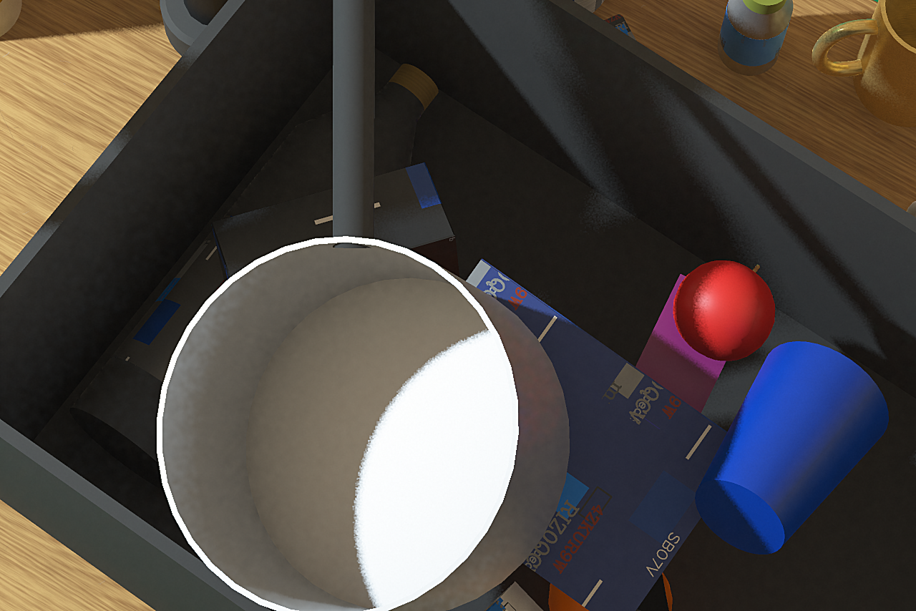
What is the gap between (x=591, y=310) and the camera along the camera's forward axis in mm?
1597

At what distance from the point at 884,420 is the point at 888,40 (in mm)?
309

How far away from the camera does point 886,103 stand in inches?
64.05

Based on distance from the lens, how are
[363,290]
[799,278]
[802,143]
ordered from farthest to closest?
[802,143] > [799,278] > [363,290]

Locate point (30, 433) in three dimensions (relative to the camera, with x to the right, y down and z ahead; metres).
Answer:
(-0.269, 0.080, 1.547)

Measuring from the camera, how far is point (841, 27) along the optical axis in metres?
1.57

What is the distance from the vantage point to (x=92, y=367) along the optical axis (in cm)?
157.8

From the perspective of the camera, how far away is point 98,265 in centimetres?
147.4

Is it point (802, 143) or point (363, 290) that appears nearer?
point (363, 290)

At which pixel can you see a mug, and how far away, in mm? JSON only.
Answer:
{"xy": [879, 61], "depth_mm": 1594}

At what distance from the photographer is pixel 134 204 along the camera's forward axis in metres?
1.47

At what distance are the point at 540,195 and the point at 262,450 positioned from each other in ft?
1.03

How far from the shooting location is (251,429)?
141.0 cm

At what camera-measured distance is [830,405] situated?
1339 millimetres

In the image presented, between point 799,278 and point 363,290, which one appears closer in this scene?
point 363,290

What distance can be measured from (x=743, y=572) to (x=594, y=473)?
0.637 ft

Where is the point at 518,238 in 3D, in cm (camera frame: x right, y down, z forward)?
(4.0, -4.4, 161.3)

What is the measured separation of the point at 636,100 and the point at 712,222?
11.9cm
